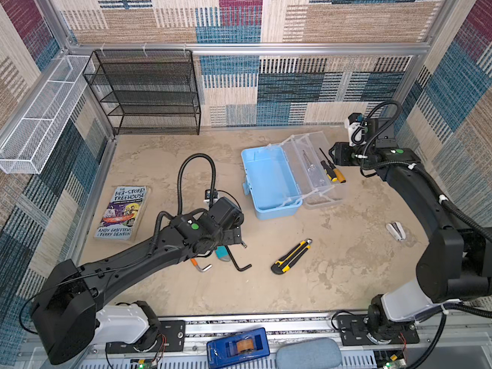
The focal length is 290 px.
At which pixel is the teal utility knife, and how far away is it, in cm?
(221, 253), 88.5 cm
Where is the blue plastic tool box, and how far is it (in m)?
(270, 180), 1.065 m
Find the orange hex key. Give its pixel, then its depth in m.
(194, 261), 0.872 m
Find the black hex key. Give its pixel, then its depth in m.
(248, 266), 0.865 m
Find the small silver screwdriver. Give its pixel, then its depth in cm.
(311, 167), 95.1 cm
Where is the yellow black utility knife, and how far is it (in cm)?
(283, 265), 85.4 cm
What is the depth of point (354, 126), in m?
0.795
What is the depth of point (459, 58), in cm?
84.6
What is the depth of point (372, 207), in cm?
98.8
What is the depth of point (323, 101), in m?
1.186
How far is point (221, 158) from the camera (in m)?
1.133
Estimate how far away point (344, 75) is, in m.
1.093
